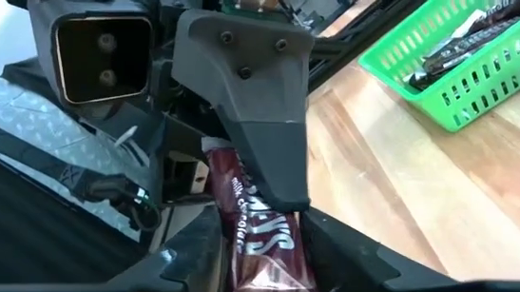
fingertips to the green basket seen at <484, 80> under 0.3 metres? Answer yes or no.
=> yes
